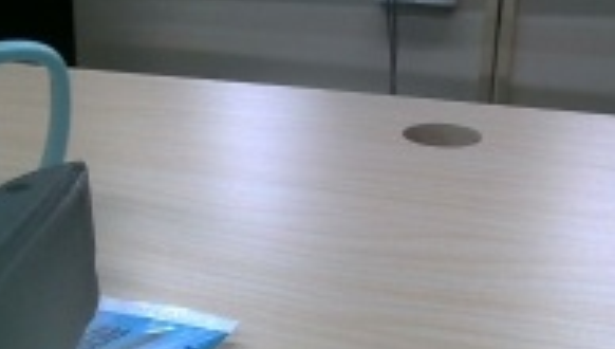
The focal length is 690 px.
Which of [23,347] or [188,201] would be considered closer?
[23,347]

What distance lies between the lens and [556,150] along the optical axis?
0.410 m

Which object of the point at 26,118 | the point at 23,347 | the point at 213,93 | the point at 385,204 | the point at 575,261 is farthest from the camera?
the point at 213,93

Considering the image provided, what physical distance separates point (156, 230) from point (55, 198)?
22.9 centimetres

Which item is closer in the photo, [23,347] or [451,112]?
[23,347]

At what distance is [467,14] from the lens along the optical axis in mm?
1429

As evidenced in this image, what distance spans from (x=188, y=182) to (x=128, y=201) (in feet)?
0.120

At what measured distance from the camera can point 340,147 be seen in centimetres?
41.6

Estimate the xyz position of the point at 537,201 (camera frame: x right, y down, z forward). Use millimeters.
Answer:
(114, 13, 342)

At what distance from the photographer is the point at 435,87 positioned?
1504mm

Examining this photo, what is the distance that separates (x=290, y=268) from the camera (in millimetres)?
280

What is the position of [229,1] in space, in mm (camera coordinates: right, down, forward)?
(-178, -397, 1568)

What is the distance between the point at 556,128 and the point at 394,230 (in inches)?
7.55

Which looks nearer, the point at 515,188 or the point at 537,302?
the point at 537,302

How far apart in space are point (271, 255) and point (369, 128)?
0.592 ft

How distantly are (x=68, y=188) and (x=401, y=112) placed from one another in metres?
0.409

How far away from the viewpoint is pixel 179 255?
292 millimetres

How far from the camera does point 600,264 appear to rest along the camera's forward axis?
0.927 ft

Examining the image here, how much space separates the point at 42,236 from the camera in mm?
81

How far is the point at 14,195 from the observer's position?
88 mm

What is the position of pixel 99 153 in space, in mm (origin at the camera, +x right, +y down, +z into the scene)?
(-124, -13, 410)

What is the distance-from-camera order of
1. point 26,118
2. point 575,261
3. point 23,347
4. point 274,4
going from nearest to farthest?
point 23,347, point 575,261, point 26,118, point 274,4

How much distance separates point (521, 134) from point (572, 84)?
3.528 ft
